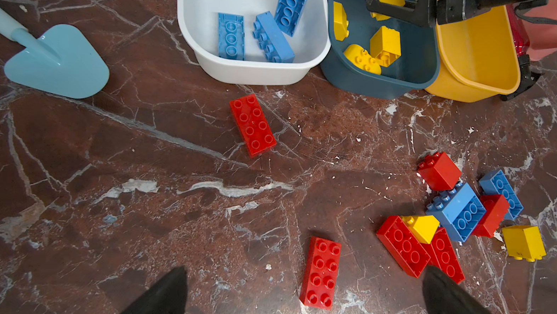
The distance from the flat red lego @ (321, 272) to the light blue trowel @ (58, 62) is 34.3 cm.
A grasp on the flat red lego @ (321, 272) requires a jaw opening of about 3.6 cm.
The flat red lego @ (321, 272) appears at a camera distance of 25.9 cm.
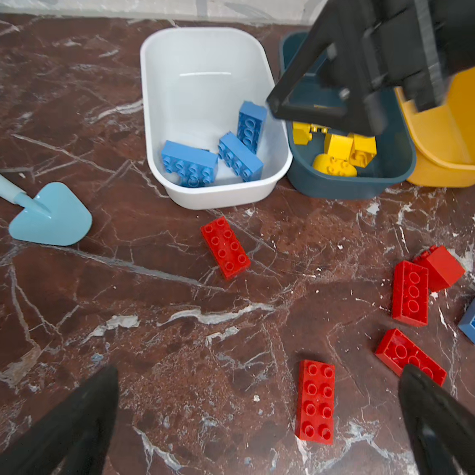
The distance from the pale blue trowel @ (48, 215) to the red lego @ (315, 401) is 34.5 cm.
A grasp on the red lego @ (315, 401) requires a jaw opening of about 3.5 cm.
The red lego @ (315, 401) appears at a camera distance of 27.3 cm.
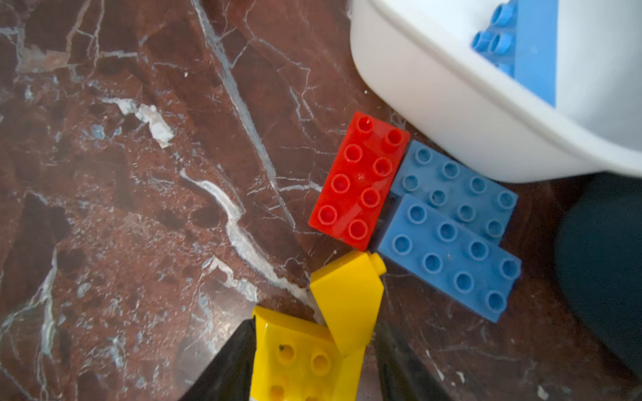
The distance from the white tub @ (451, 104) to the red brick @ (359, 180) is 5.2 cm.
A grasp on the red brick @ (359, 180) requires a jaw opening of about 3.2 cm.
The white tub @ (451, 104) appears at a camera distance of 10.1 cm.
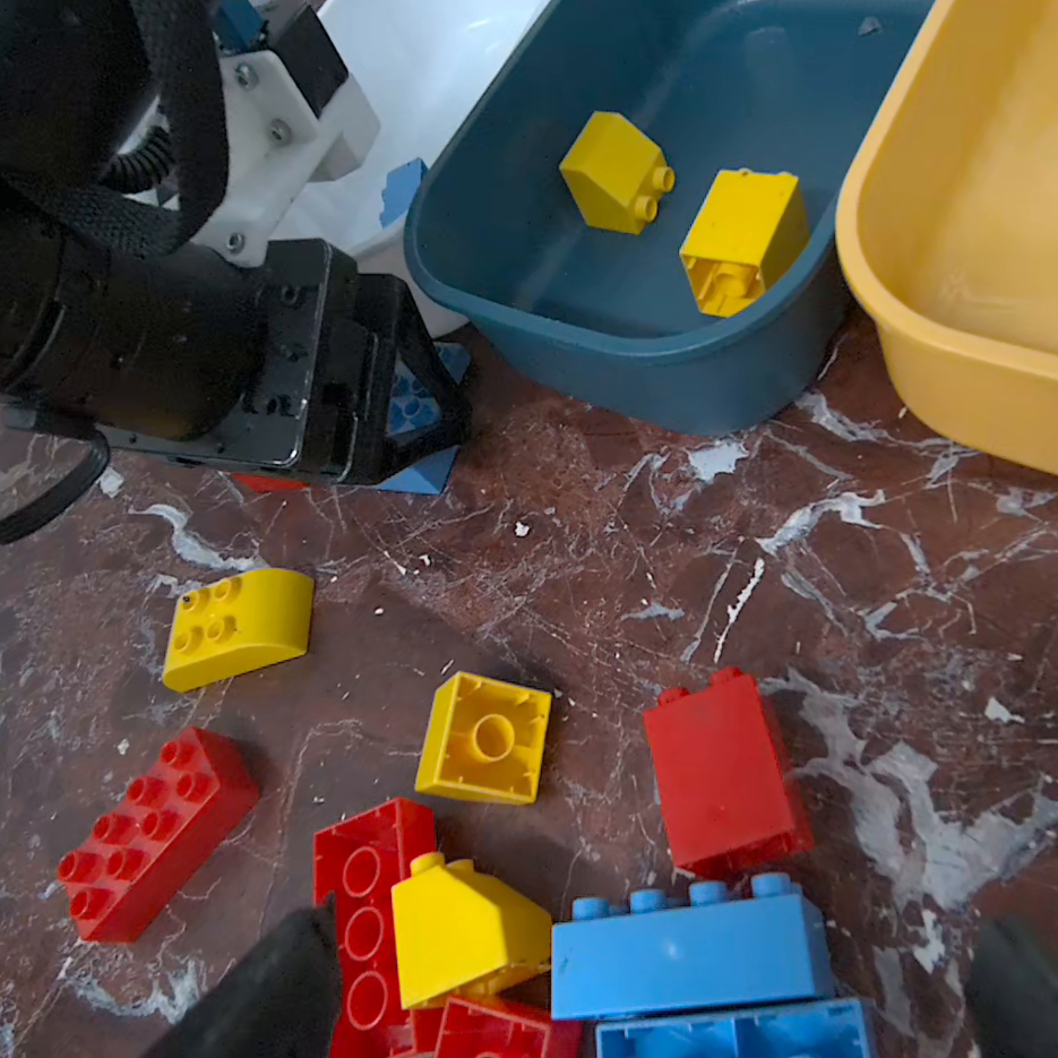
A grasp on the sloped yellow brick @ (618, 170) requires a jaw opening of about 4.3 cm.
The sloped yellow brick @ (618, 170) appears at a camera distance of 32.1 cm.
